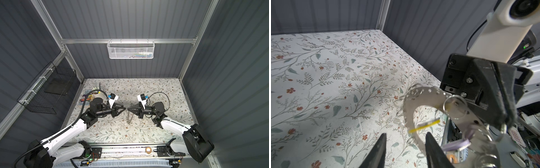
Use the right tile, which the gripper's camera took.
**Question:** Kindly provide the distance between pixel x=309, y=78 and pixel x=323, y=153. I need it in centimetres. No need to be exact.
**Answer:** From pixel x=309, y=78 to pixel x=323, y=153 it is 22 centimetres.

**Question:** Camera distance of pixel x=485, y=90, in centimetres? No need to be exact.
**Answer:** Pixel x=485, y=90 has a depth from the camera of 10 centimetres.

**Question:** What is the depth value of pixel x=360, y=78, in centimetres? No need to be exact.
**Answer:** The depth of pixel x=360, y=78 is 39 centimetres.

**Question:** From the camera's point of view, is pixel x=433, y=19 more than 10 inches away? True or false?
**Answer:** true

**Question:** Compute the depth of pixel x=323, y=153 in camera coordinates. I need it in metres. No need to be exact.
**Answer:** In camera coordinates, pixel x=323, y=153 has a depth of 0.22 metres.

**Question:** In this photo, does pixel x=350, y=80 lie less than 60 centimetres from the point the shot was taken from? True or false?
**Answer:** true

